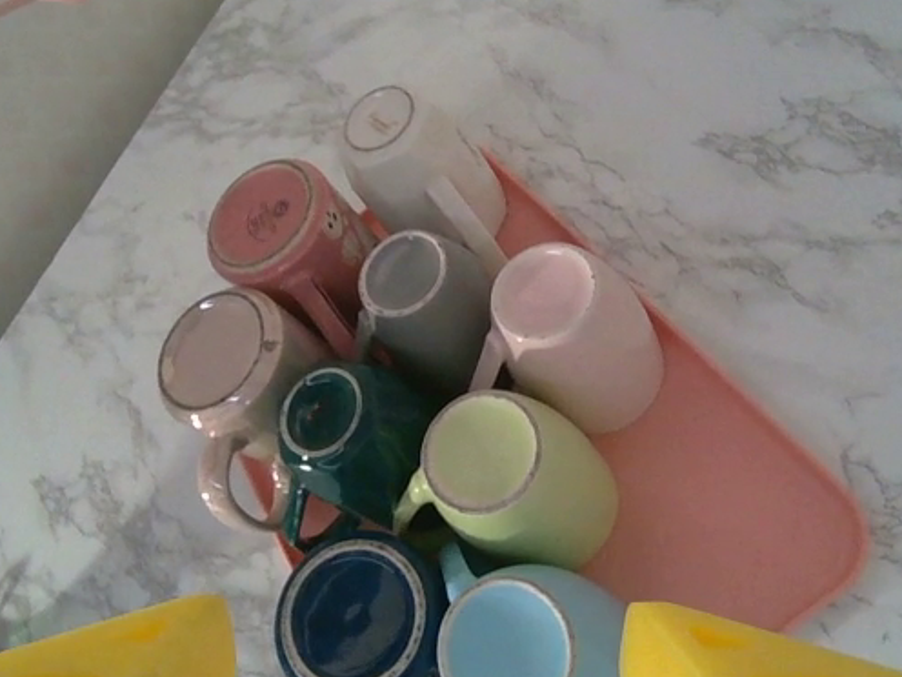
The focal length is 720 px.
If someone wants to set a spoon beside the pink mug at (284, 237) on the side opposite the gripper, which side, left or right, in the camera's view should they use?
A) left
B) right
A) left
Which image direction, right or left, takes a centred tool away from the pink mug at (284, 237)?
A) right
B) left
A) right
Which side should I shove the pink tray at (737, 528) from, right or left, so it slides out of the frame across the closer side edge?
A) right
B) left
B) left
Suppose the left side of the image were blacked out. Would the part of the pink tray at (737, 528) be hidden?
A) yes
B) no
B) no
Making a collage where they overlap and the real depth order is kept, which of the pink mug at (284, 237) or the light blue mug at (530, 634) goes in front?
A) the light blue mug
B) the pink mug
A) the light blue mug
